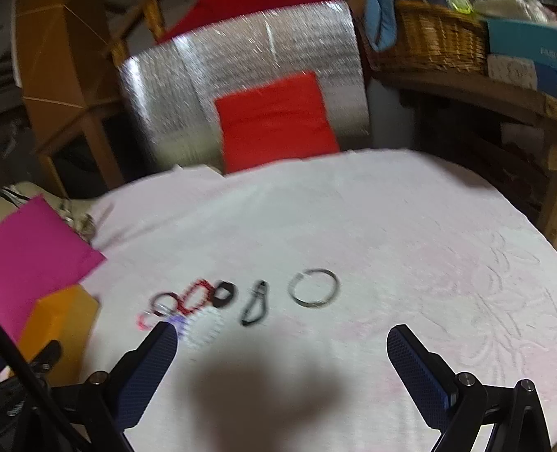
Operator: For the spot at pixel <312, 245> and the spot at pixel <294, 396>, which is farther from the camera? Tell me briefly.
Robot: The spot at pixel <312, 245> sits farther back.
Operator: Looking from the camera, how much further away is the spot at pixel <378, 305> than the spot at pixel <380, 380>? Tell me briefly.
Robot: Roughly 0.077 m farther from the camera.
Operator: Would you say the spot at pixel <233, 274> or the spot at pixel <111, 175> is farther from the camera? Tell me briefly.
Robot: Probably the spot at pixel <111, 175>.
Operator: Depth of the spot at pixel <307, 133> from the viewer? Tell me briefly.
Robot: I'd say 0.838 m.
